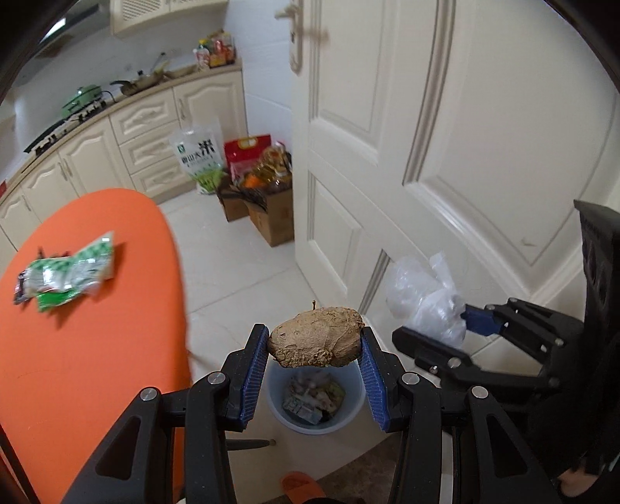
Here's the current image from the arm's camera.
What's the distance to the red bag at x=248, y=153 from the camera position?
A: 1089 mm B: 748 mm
A
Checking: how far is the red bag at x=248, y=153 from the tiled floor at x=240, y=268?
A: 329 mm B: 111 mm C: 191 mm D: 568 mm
D
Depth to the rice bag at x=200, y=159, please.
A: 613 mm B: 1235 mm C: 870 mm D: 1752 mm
B
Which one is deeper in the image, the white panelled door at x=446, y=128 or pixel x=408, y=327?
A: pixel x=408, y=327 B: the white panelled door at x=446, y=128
B
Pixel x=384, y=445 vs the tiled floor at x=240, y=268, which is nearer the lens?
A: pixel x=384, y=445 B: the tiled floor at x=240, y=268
A
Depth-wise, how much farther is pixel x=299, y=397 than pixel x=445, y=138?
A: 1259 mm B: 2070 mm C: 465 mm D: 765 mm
C
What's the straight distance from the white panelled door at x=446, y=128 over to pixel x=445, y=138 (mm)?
13 mm
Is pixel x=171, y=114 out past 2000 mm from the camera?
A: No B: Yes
A
